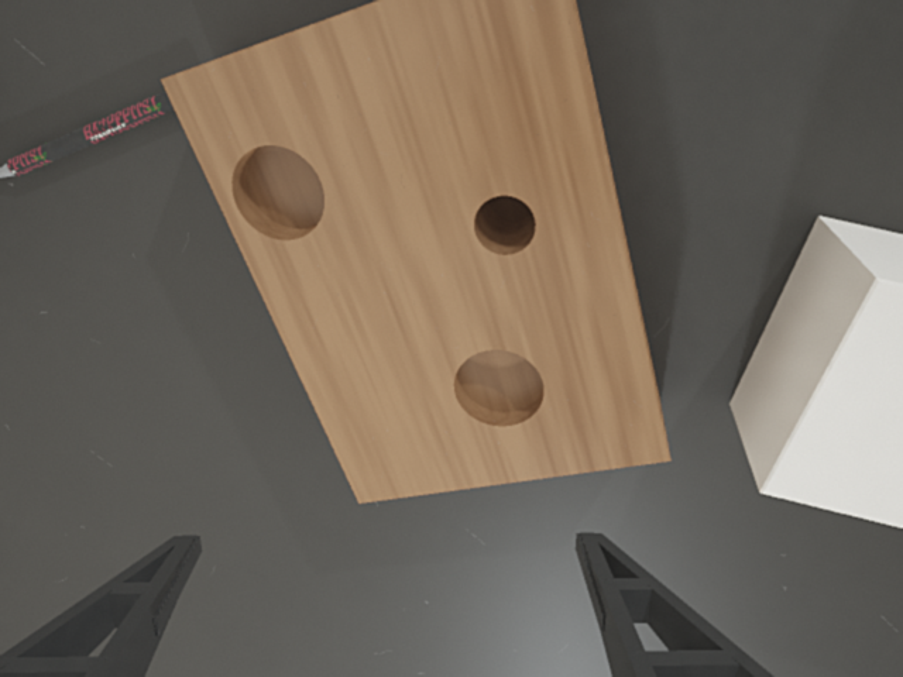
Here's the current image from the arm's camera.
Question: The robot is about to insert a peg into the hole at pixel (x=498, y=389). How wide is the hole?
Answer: approx. 0.034 m

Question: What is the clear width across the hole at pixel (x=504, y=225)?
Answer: approx. 0.021 m

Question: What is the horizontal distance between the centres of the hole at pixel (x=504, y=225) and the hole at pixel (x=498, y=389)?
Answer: approx. 0.064 m

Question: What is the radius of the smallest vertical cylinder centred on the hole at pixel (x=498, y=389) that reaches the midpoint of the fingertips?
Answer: approx. 0.033 m

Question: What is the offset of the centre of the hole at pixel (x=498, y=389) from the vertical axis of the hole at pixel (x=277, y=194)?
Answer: approx. 0.106 m

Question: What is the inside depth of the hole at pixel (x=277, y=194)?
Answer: approx. 0.012 m

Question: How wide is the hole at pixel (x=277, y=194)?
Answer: approx. 0.033 m

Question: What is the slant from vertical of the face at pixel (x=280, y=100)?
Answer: approx. 90 deg

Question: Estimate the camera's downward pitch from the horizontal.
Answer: approx. 60 deg

